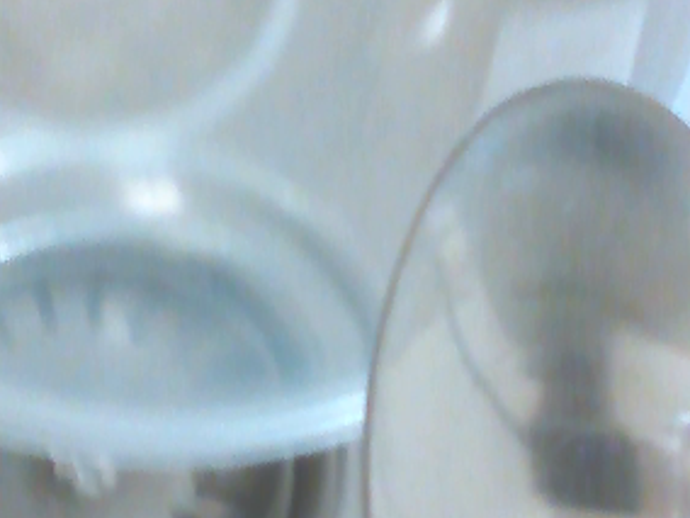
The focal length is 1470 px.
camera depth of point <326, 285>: 273 millimeters
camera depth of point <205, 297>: 267 millimeters
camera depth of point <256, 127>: 266 millimeters
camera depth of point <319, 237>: 271 millimeters
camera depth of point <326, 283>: 273 millimeters
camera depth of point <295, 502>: 273 millimeters
